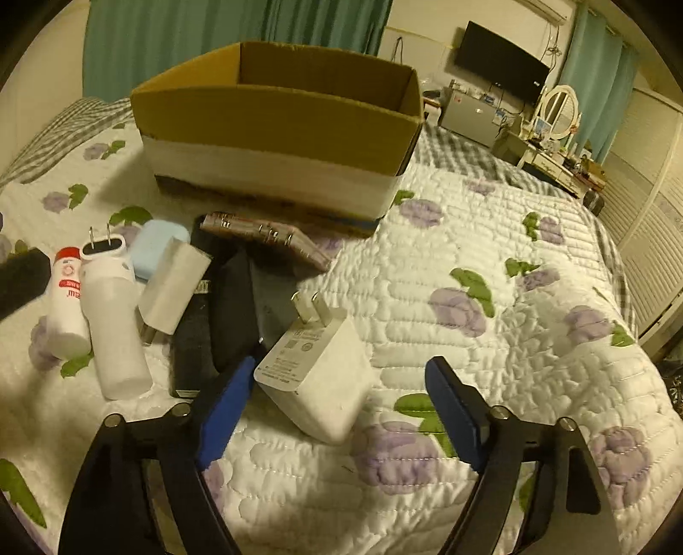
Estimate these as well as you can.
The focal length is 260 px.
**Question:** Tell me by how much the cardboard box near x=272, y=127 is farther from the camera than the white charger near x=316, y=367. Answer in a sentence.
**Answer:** In this image, the cardboard box near x=272, y=127 is behind the white charger near x=316, y=367 by roughly 3.7 centimetres.

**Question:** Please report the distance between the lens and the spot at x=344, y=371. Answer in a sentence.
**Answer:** Looking through the camera, the spot at x=344, y=371 is about 11.2 centimetres away.

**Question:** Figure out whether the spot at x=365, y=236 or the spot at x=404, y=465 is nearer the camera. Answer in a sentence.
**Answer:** Of the spot at x=404, y=465 and the spot at x=365, y=236, the camera is closer to the spot at x=404, y=465.

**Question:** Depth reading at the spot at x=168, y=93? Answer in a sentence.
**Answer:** The estimated depth of the spot at x=168, y=93 from the camera is 11.0 centimetres.

